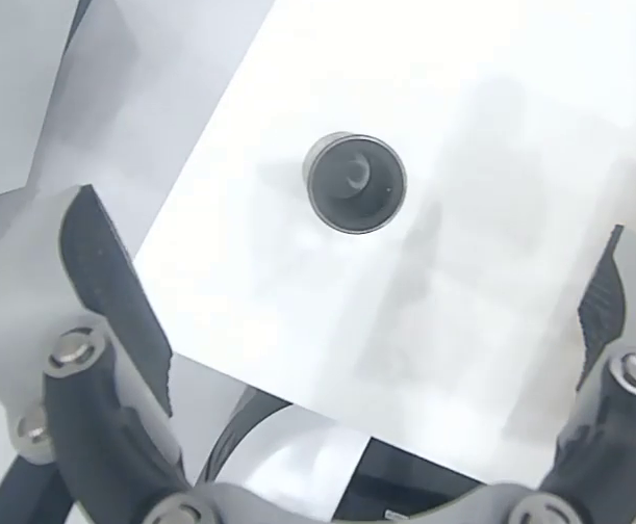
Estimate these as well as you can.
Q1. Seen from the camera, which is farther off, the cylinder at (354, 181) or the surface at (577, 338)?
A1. The surface at (577, 338) is deeper.

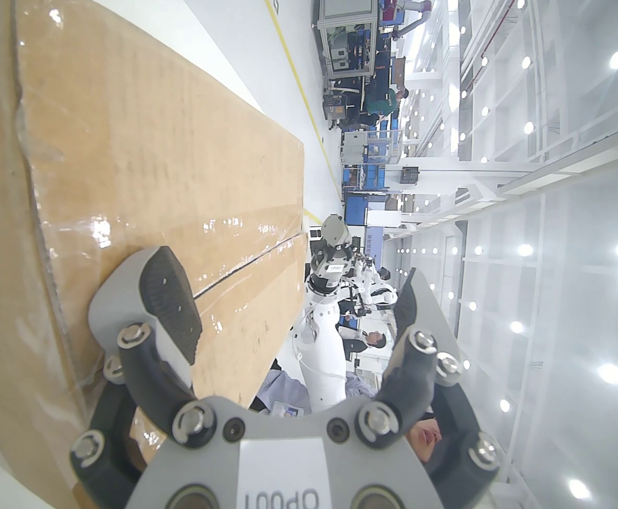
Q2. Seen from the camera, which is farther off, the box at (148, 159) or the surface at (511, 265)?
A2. The surface at (511, 265) is deeper.

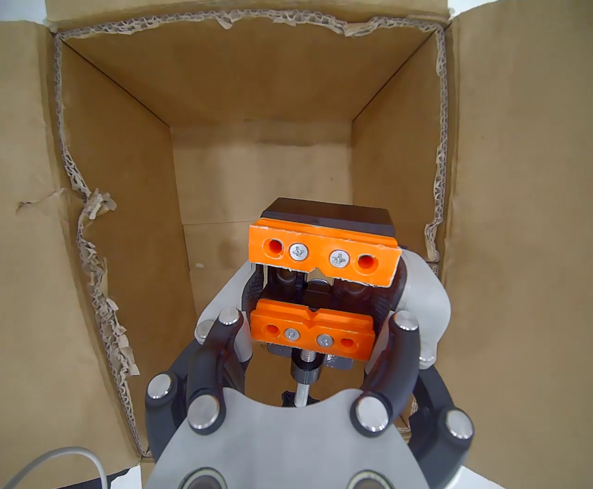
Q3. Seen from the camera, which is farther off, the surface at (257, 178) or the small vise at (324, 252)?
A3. The surface at (257, 178) is deeper.

